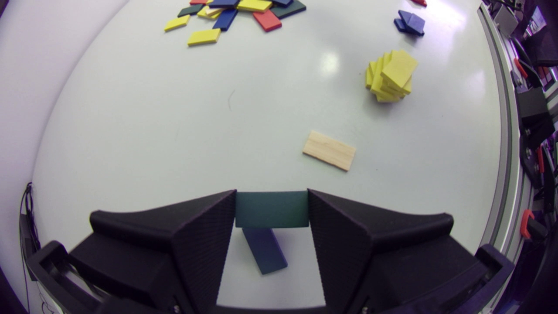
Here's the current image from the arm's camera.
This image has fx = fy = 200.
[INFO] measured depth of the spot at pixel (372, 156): 14.7 centimetres
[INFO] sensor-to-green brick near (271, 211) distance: 12.8 centimetres
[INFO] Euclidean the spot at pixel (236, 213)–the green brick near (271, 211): 2.4 centimetres
